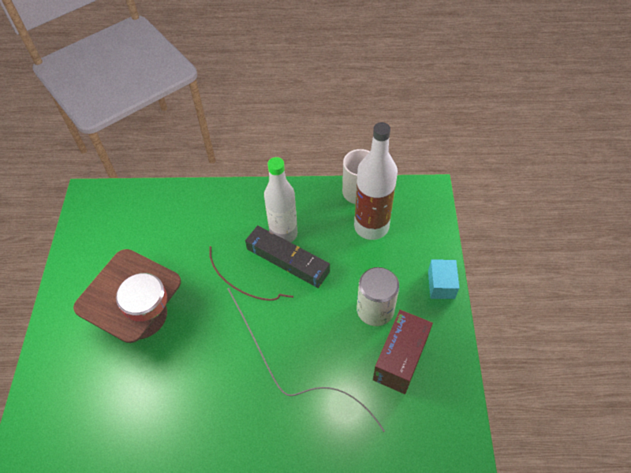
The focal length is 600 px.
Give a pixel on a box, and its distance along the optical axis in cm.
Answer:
(401, 351), 106.4 cm

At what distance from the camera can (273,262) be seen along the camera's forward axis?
4.094 ft

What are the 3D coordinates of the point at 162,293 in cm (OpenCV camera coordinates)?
(-27.5, 10.3, 107.3)

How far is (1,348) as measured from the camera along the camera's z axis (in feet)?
6.509

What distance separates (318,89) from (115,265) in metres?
1.685

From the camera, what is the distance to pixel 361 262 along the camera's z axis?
1252mm

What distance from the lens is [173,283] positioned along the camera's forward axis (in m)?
1.122

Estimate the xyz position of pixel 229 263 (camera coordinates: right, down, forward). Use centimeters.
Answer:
(-18.1, 5.7, 125.5)

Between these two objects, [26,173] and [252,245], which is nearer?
[252,245]

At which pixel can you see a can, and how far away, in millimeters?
(377, 296), 1084 millimeters

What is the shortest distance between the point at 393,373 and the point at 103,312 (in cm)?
53.3

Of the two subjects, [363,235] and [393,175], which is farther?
[363,235]

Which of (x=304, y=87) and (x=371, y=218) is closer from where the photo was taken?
(x=371, y=218)

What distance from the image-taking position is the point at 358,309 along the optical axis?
45.77 inches

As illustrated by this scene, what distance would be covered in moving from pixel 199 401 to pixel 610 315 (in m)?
1.508

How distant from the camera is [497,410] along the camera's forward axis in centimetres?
184.2

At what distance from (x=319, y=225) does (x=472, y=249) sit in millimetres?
1024

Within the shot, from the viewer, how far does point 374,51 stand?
275.6 cm

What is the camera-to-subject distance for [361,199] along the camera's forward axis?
1182mm

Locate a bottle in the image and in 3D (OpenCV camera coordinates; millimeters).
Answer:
(375, 187), at (114, -93, 1130)
